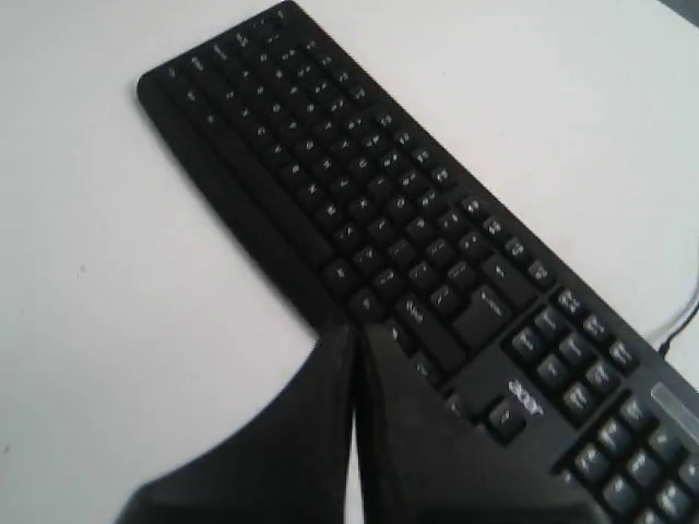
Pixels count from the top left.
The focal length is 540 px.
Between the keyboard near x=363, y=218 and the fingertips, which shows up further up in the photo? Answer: the keyboard near x=363, y=218
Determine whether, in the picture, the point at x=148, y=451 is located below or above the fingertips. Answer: below
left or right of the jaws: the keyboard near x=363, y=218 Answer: right
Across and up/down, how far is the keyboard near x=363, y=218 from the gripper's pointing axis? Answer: 1.0 centimeters right / 3.3 centimeters down
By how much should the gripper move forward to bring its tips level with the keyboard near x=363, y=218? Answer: 22.3 centimeters
